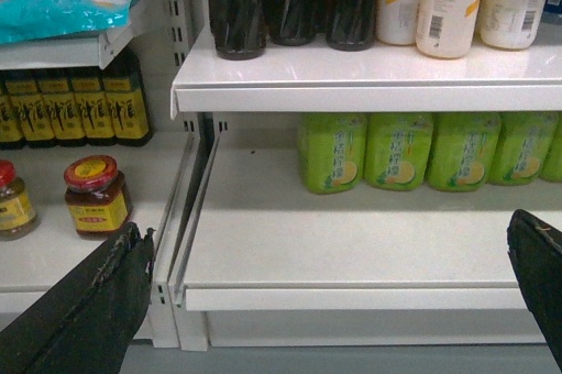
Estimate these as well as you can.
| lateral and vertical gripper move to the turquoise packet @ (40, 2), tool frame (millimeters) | 243 left, then 43 down |
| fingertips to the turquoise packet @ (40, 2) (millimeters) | 440 |
